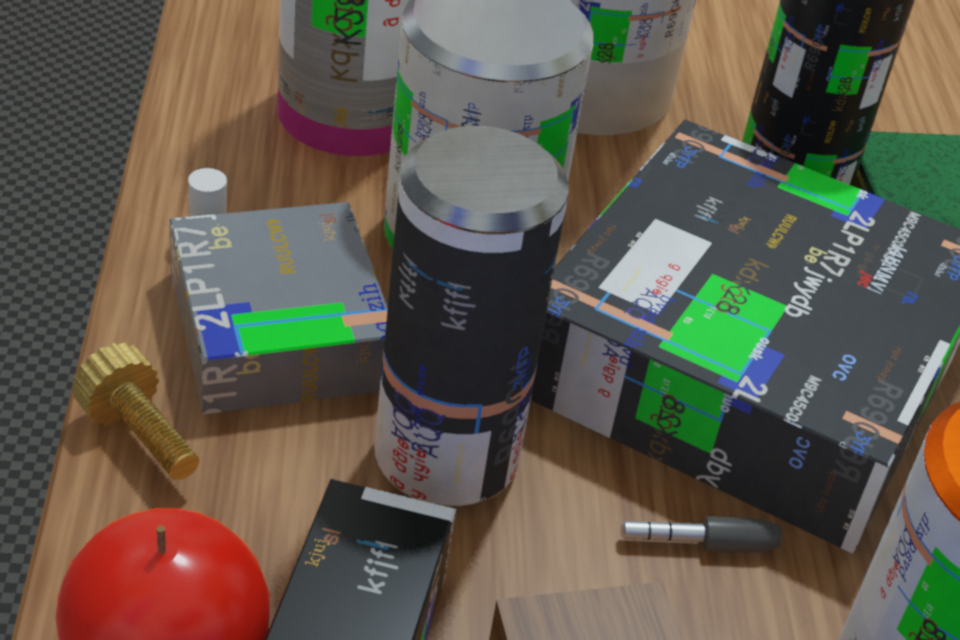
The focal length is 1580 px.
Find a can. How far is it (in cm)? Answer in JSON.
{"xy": [466, 311], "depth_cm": 49.7}
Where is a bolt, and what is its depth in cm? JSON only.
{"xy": [128, 399], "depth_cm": 56.1}
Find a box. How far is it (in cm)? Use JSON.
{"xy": [278, 306], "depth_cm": 59.1}
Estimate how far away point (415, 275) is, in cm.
49.8
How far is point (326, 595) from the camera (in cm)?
48.4
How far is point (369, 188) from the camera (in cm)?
69.7
